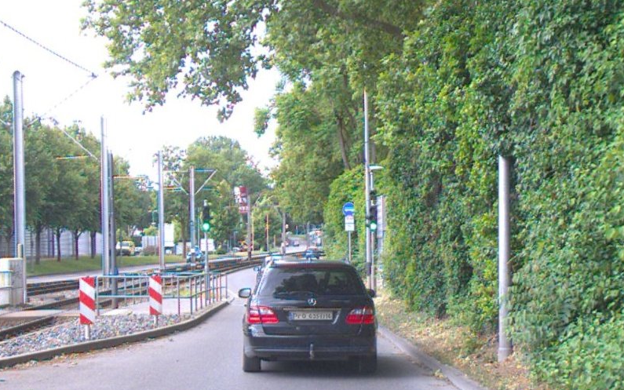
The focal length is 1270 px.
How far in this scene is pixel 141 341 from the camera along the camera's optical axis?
74.0ft

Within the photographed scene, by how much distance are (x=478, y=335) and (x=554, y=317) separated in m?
6.17

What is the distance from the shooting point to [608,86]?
10.5 m

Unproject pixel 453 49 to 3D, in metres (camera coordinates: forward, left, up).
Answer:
(17.50, -1.94, 1.90)

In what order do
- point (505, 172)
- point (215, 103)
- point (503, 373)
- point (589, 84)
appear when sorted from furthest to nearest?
point (215, 103), point (505, 172), point (503, 373), point (589, 84)

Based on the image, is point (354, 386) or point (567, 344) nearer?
point (567, 344)

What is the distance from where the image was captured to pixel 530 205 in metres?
14.6

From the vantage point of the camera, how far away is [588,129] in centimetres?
1191

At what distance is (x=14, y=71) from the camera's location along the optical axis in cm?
4229

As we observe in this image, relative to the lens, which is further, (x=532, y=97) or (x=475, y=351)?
(x=475, y=351)

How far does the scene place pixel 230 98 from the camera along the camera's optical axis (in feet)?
89.7

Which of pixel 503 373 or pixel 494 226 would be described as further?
pixel 494 226

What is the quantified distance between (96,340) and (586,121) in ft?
37.8

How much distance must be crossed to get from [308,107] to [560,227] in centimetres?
5828

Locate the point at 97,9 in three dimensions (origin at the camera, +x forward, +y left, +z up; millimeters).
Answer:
(27982, 4674, 3864)

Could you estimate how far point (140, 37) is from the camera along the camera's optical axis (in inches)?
1086

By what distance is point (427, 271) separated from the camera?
1022 inches

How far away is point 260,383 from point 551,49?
543cm

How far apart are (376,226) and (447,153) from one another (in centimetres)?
2600

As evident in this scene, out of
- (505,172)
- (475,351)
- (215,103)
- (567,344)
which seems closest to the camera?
(567,344)

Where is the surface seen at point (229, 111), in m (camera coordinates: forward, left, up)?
(27.18, 1.75, 1.71)

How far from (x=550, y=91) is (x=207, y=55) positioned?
14356 millimetres

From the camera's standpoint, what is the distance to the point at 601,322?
12563 mm
